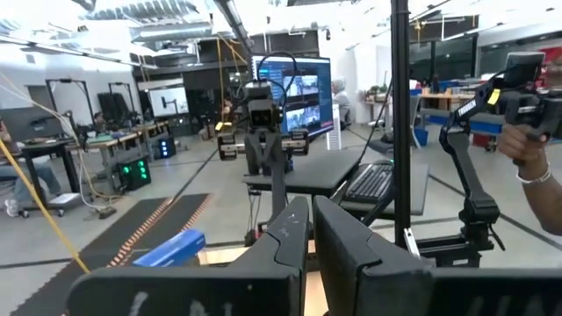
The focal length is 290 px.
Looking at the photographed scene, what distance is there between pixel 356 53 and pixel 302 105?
5231 millimetres

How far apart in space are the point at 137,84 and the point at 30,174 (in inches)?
114.49

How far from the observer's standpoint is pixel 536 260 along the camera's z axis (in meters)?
2.071

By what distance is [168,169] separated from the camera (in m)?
5.563

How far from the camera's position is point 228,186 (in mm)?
4325

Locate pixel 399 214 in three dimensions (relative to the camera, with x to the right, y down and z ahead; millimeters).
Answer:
(339, 155, 822)

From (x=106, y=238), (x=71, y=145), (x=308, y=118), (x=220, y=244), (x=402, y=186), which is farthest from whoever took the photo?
(x=71, y=145)

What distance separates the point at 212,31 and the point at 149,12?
1.289 metres

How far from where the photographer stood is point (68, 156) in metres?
4.011

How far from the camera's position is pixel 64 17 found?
14.752 ft

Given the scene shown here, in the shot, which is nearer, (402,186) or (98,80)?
(402,186)

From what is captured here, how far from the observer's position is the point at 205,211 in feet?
11.413

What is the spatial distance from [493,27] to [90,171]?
7809mm

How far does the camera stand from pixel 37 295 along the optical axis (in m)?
2.189

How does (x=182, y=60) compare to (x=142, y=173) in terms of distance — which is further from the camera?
(x=182, y=60)

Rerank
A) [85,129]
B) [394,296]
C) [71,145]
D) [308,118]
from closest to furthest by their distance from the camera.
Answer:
1. [394,296]
2. [308,118]
3. [71,145]
4. [85,129]

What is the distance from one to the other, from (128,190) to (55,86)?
81.64 inches

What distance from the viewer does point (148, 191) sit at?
14.480ft

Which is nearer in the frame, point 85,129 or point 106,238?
point 106,238

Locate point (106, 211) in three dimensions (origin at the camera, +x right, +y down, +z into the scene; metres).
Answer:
(-2.310, 0.656, 3.696)

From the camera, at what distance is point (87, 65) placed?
17.349 feet

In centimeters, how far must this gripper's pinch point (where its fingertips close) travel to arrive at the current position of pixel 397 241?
83.3

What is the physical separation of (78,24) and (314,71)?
17.551 feet

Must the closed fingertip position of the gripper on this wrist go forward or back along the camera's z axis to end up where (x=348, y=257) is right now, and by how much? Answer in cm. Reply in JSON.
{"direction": "back", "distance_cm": 4.3}

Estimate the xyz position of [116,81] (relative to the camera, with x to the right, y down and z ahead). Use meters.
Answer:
(-3.363, -1.611, 5.690)

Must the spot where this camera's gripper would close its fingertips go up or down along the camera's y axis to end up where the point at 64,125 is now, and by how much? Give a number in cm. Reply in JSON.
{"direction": "up", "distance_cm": 53.6}

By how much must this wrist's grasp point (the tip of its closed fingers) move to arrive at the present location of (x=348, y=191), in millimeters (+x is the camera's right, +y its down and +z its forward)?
(258, 108, 1064)
